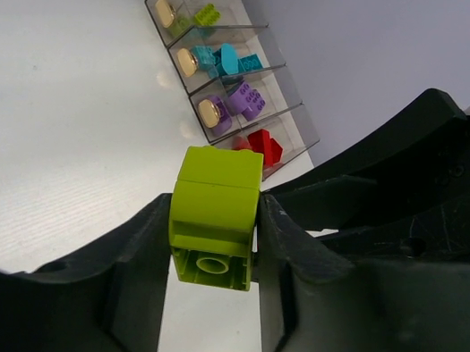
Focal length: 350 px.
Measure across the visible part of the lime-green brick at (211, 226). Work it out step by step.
True span ≈ 6.1 cm
Edge pixels: (206, 284), (220, 149)
Span in the image = √((220 - 206)² + (284 - 149)²) = 136 px
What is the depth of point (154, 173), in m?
0.438
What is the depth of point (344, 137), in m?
0.738
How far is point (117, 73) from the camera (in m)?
0.442
